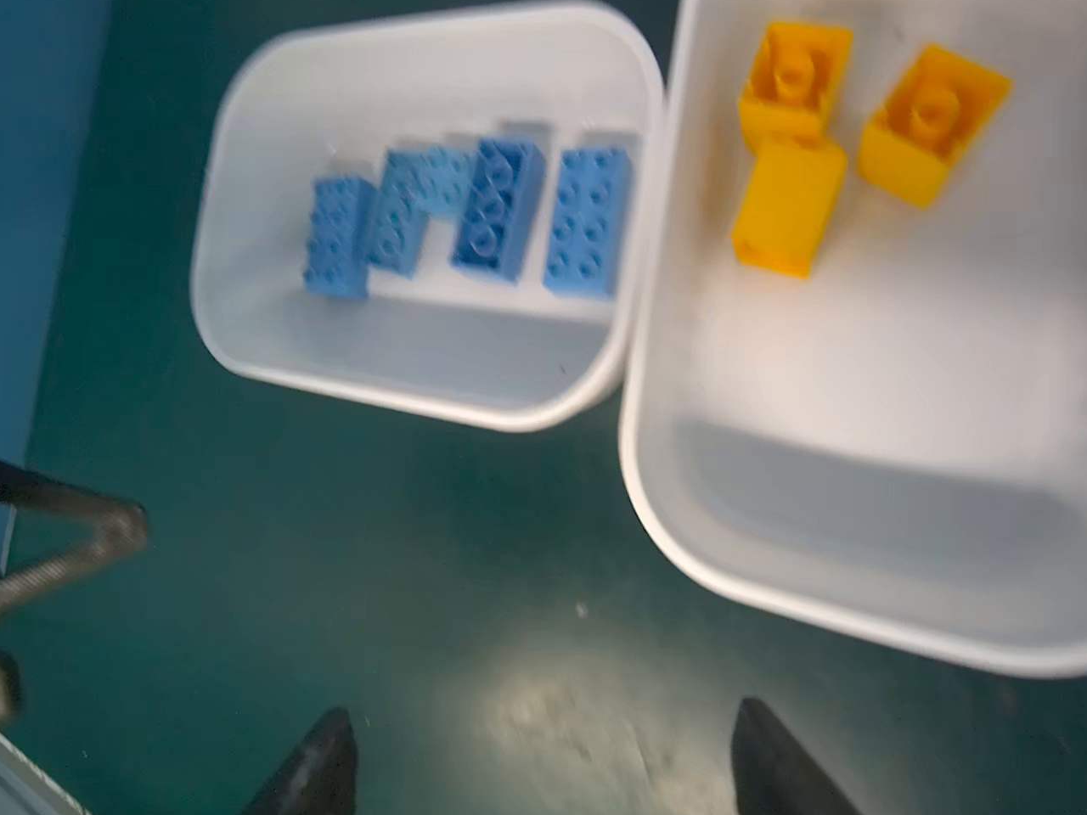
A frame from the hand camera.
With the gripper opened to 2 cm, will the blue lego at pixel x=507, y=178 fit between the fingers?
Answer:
No.
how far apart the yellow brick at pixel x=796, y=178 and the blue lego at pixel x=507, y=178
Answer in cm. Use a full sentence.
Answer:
Taking depth into account, the yellow brick at pixel x=796, y=178 and the blue lego at pixel x=507, y=178 are 13.6 cm apart.
